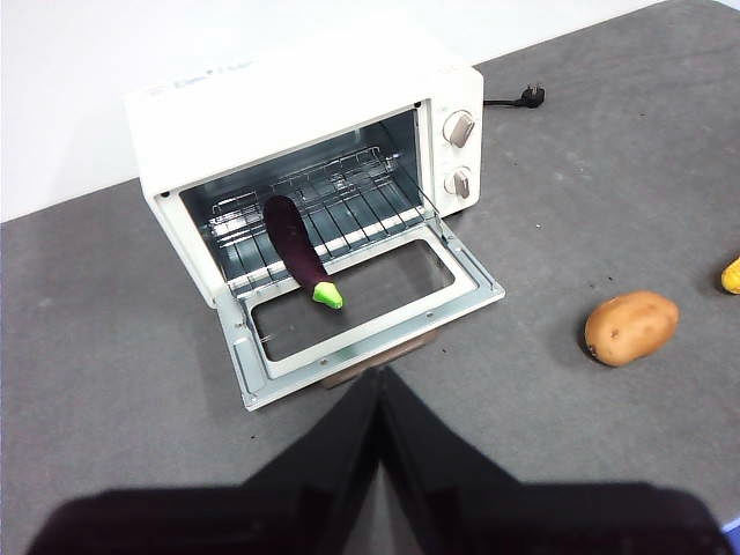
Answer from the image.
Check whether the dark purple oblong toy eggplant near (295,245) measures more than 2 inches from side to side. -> no
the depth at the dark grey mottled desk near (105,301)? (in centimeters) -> 68.2 centimeters
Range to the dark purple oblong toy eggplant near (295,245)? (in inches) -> 21.6 inches
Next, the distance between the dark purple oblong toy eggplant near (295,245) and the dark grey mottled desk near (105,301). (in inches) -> 12.0 inches
